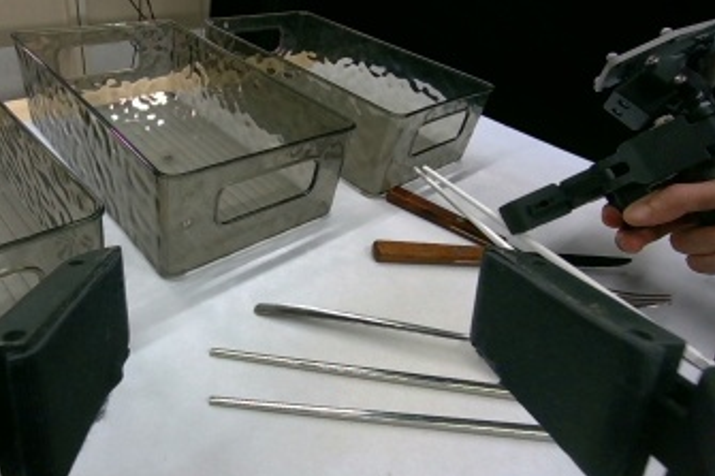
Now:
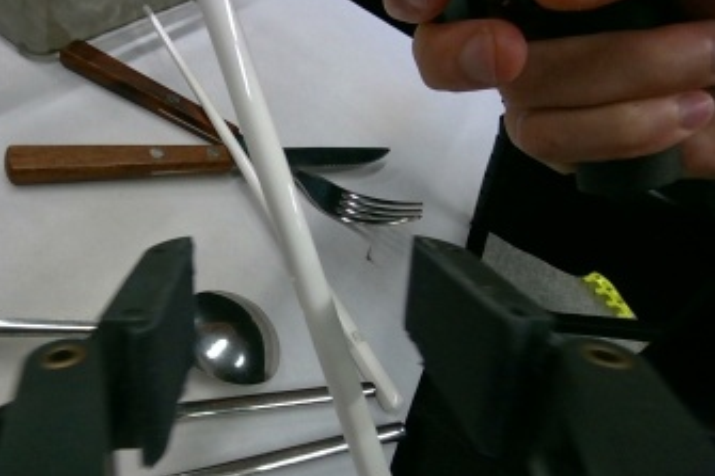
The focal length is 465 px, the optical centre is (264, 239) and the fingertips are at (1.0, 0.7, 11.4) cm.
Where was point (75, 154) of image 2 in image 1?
[412, 247]
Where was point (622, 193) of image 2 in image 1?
out of view
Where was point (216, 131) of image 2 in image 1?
[491, 240]
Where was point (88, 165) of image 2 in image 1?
[419, 253]
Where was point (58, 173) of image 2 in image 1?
[403, 257]
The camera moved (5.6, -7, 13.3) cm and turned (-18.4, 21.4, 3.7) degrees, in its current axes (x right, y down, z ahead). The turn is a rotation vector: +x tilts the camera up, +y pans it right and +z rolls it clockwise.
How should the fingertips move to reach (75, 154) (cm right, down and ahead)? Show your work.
Match in image 1: (412, 247)
Lens distortion: small
Without the rotation = (412, 247) rotated by (18.4, -21.4, -3.7) degrees = (230, 91)
Parallax in x = 230 − 75 = 155 px
Pixels from centre = 230 − 264 = -34 px
Depth = (focal length × move right − pixels from centre × move ahead) ÷ parallax = (465 × 5.6 − (-34) × 13.3) ÷ 155 = (2604 − (-452.2)) ÷ 155 = 3056.2 ÷ 155 = 19.7 cm
Right of the camera = (x − centre x) × depth ÷ focal length = (75 − 264) × 19.7 ÷ 465 = -8.0 cm
Down from the camera = (y − centre y) × depth ÷ focal length = (154 − 239) × 19.7 ÷ 465 = -3.6 cm
From the fingertips = (right, down, depth) − fingertips = (-8.0, -3.6, 19.7) − (1.0, 0.7, 11.4) = (-9.0, -4.3, 8.3) cm
Is that point where the fingertips would close? no
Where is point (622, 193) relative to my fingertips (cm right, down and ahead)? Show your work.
Match in image 1: out of view, so can't triangulate
Depth ≈ 13.0 cm
Right of the camera = (x − centre x) × depth ÷ focal length = (622 − 264) × 13.0 ÷ 465 = 10.0 cm
Down from the camera = (y − centre y) × depth ÷ focal length = (193 − 239) × 13.0 ÷ 465 = -1.3 cm
From the fingertips = (right, down, depth) − fingertips = (10.0, -1.3, 13.0) − (1.0, 0.7, 11.4) = (9.0, -2.0, 1.6) cm
Is that point where the fingertips would close? no
